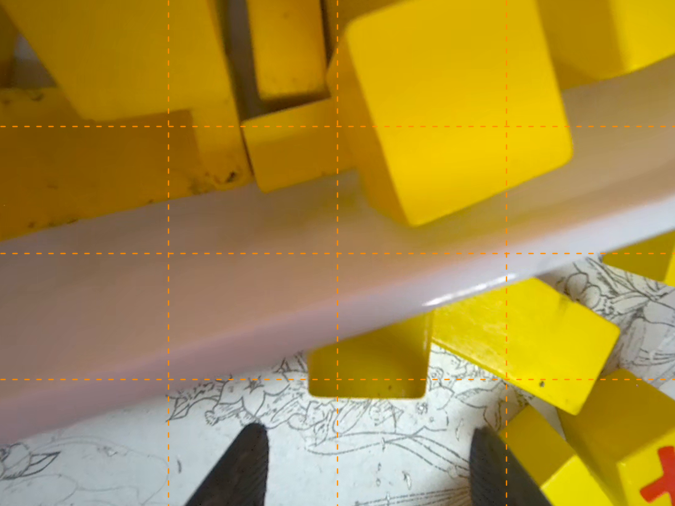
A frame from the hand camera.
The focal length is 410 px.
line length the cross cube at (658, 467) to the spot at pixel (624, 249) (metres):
0.060
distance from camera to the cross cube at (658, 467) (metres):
0.118
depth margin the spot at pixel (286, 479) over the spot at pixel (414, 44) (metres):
0.083
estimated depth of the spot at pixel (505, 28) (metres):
0.058
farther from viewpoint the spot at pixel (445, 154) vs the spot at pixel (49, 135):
spot at pixel (49, 135)
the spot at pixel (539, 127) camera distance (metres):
0.061
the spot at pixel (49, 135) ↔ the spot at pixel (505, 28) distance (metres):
0.096
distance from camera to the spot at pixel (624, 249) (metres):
0.127
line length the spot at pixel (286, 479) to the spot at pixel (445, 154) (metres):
0.117
